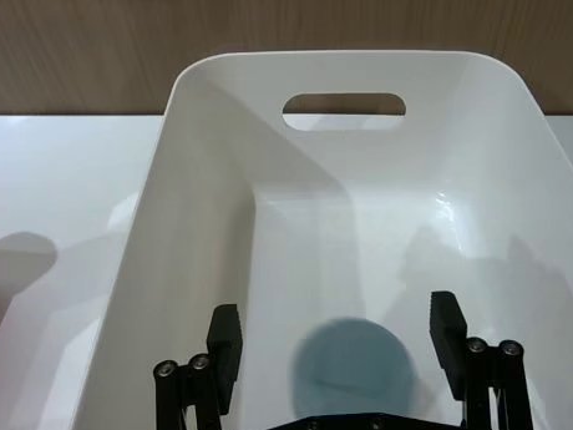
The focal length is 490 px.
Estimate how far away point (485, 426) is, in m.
0.12
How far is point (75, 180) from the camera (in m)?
0.38
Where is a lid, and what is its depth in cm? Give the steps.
Location: (350, 370)
Edges: (293, 369), (413, 365)
Size in pixels = sqrt((413 - 293)**2 + (369 - 365)**2) = 120 px
True size ~ 6.9 cm
Depth = focal length * true size / size in pixels = 490 * 6.9 / 120 = 28.2 cm
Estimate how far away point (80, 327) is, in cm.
29.4
